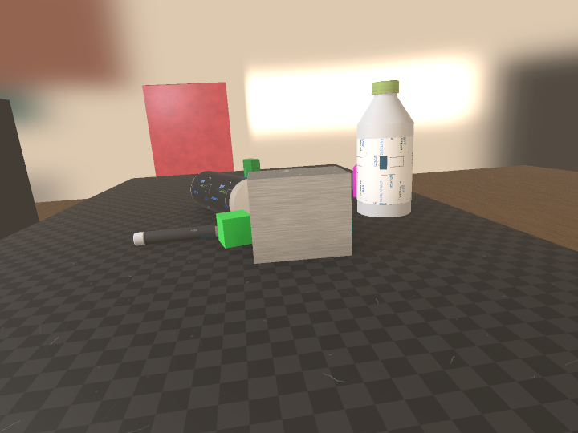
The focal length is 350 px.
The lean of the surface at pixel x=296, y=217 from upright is 0°.
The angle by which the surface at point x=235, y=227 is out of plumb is 0°.
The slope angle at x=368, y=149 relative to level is 90°.
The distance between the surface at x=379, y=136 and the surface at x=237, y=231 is 7 inches.
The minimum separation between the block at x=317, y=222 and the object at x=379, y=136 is 3 inches.
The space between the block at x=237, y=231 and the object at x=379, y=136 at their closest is 6 inches.
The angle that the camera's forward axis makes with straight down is 75°.
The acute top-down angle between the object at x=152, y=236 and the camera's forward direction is 81°.
